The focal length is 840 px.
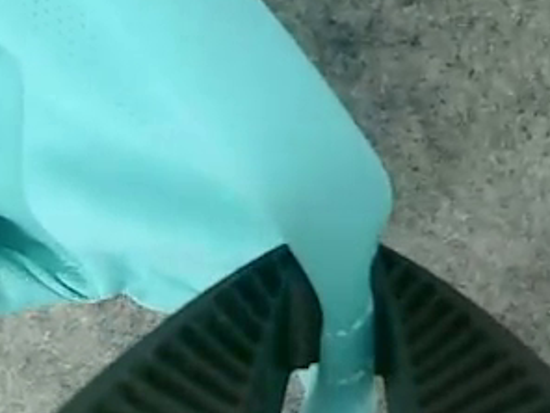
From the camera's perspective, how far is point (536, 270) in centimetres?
22.7

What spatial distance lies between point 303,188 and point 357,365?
2.9 cm

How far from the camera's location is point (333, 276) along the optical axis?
0.434 feet

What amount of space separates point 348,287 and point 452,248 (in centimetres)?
10.0

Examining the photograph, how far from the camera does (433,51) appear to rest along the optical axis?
8.08 inches

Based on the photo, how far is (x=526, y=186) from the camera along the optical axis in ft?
0.716

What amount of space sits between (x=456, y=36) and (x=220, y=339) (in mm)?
122

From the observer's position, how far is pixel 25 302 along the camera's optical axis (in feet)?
0.694

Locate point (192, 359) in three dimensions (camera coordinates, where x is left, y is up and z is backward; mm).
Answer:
(10, -18, -107)

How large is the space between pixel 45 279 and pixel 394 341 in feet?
0.373

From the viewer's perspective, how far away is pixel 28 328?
237 mm

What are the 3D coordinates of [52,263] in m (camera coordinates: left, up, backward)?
(0.050, -0.012, -0.203)

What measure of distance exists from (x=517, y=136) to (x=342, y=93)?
0.156 feet

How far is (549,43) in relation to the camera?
204mm

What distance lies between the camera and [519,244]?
0.224m

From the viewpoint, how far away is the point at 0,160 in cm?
18.8

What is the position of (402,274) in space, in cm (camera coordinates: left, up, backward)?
(-1.9, -1.0, -12.7)
